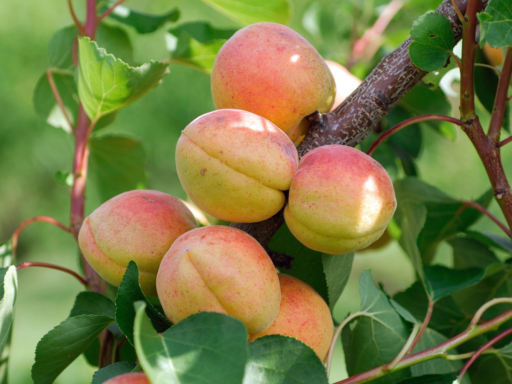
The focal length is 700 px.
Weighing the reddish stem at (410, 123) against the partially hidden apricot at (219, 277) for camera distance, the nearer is the partially hidden apricot.
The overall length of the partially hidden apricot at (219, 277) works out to 44 mm.
